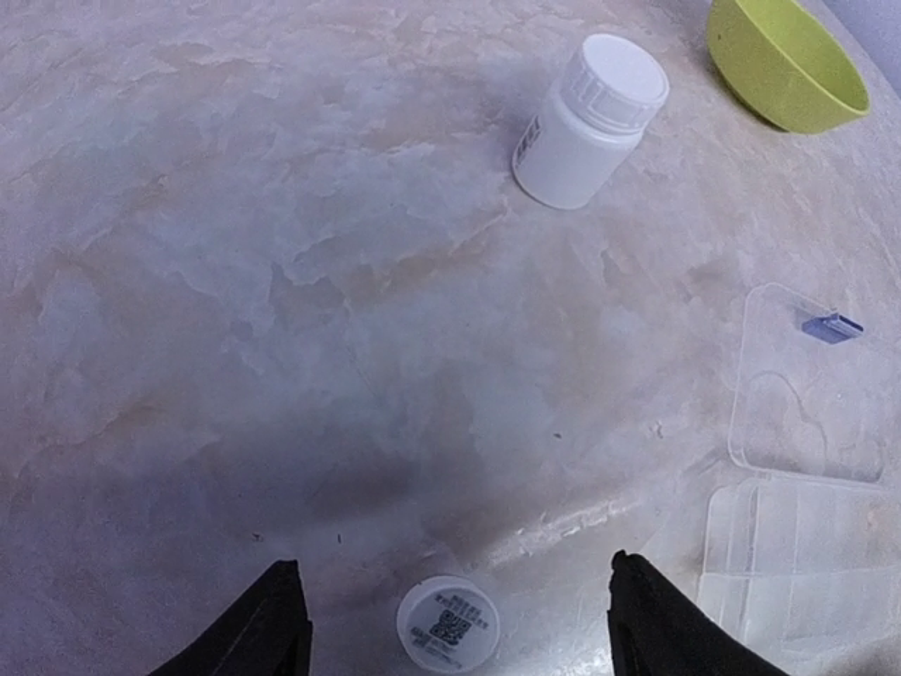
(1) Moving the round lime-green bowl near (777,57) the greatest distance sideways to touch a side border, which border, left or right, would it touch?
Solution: left
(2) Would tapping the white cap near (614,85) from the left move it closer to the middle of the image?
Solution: no
